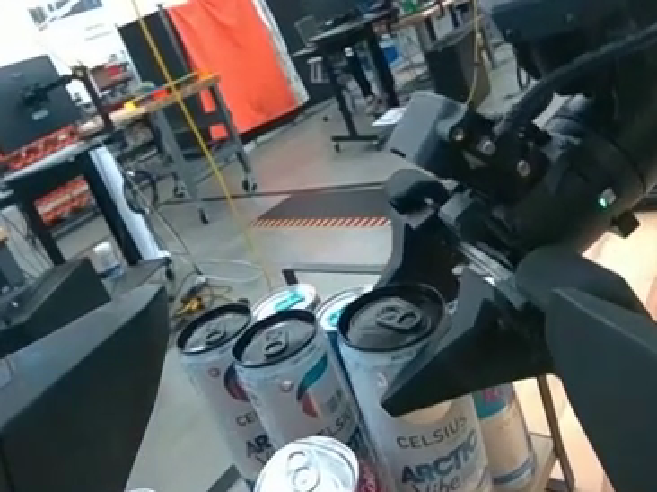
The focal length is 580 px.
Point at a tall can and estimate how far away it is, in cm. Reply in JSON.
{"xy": [295, 385], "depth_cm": 32.0}
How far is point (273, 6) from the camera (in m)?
5.274
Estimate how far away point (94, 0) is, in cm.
509.6
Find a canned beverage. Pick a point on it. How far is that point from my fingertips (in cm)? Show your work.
Where the fingertips would meet: at (360, 311), depth ≈ 11.0 cm
Canned beverage: at (320, 491), depth ≈ 26.3 cm
Forward = object depth − fingertip depth = 26.3 − 11.0 = 15.3 cm
Right of the fingertips ≈ -0.4 cm
Down from the fingertips ≈ 10.8 cm
Distance = √(forward² + right² + down²) = √(15.3² + (-0.4)² + 10.8²) = 18.7 cm
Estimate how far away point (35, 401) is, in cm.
6.4
